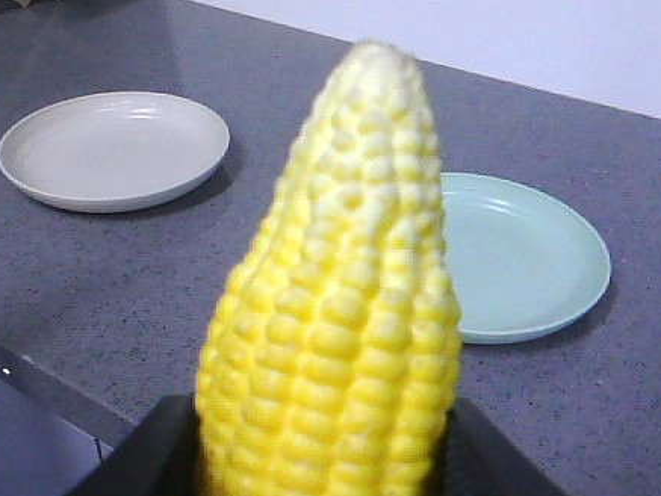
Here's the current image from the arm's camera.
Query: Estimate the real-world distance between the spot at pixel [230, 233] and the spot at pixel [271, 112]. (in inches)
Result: 8.5
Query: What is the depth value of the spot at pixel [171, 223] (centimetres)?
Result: 64.0
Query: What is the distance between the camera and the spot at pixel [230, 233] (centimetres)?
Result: 62.8
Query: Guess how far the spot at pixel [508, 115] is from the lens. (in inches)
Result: 31.3
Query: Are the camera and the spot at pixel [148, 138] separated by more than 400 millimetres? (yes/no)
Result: yes
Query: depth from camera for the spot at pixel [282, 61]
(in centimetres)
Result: 90.4
